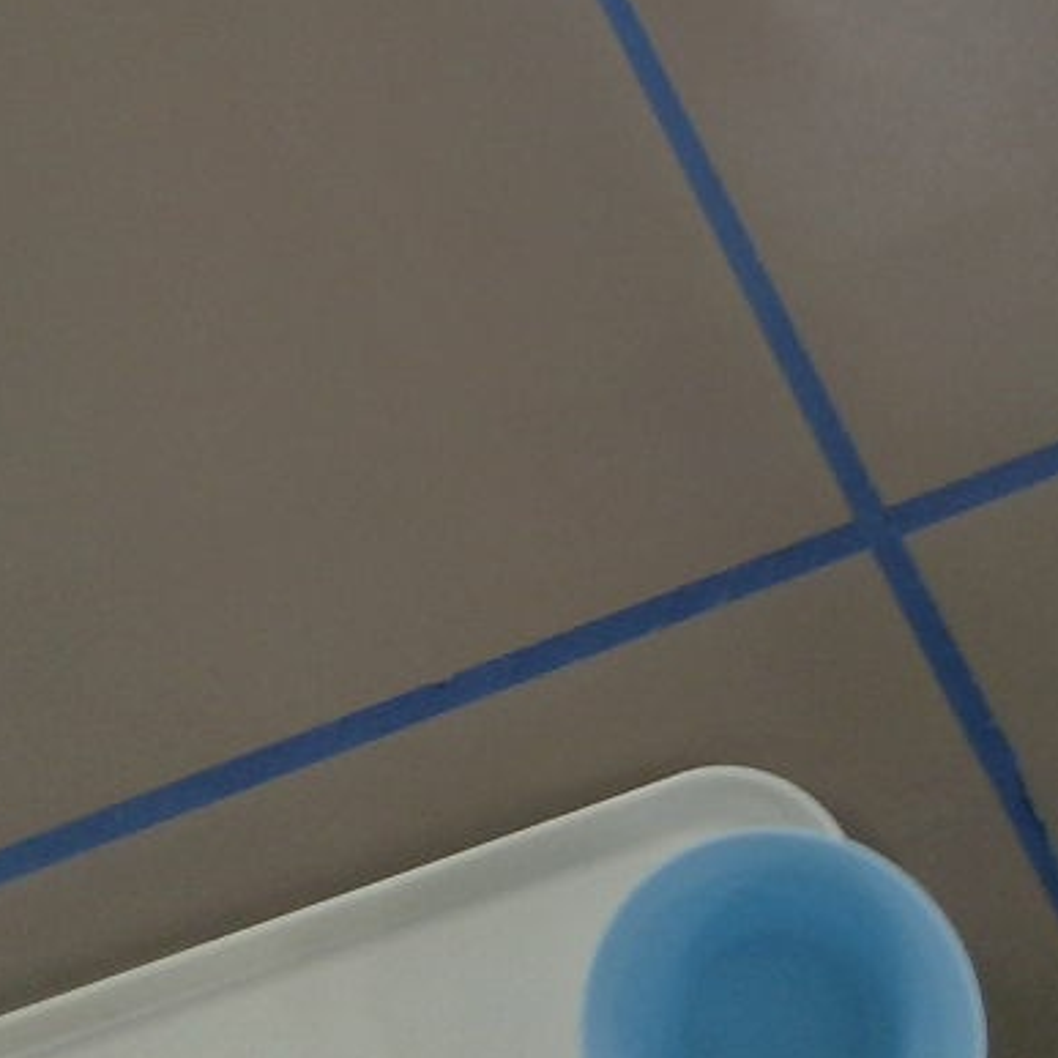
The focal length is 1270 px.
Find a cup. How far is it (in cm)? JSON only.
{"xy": [783, 1001], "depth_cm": 31.0}
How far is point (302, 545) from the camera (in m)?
0.377
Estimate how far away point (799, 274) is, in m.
0.401
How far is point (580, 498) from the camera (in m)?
0.376
